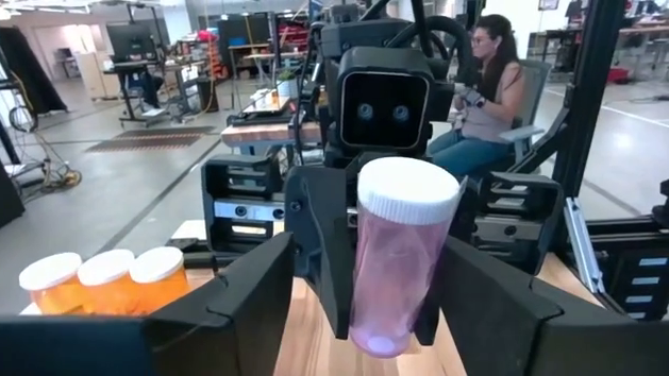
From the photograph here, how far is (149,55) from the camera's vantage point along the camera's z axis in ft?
17.26

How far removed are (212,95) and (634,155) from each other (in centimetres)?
576.9

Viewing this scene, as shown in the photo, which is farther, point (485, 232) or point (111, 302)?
point (111, 302)

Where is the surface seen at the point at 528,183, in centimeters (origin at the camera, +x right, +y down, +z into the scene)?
(10.2, -0.3, 17.9)

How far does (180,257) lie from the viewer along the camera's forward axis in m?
0.32

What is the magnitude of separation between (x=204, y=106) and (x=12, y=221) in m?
3.46

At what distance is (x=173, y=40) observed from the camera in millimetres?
5585

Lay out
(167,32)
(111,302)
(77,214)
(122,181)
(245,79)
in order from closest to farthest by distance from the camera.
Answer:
1. (111,302)
2. (77,214)
3. (122,181)
4. (167,32)
5. (245,79)

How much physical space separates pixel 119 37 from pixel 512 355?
627.5cm

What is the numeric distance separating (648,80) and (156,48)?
24.466 ft

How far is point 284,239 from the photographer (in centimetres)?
9.8

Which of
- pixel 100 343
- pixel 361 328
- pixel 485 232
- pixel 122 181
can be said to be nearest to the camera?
pixel 100 343

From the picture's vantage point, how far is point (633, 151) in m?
3.32

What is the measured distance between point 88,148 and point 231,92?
241.0 centimetres

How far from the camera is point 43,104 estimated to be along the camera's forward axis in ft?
14.23

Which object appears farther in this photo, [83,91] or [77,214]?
[83,91]

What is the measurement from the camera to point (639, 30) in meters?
4.87

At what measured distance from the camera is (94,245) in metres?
2.40

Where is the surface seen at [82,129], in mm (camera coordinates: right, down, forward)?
(-3724, -872, 5077)

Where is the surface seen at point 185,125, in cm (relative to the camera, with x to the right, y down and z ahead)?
(-225.4, -94.3, 522.7)

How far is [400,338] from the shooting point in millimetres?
105

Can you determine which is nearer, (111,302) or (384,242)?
(384,242)

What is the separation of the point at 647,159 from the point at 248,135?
3653mm
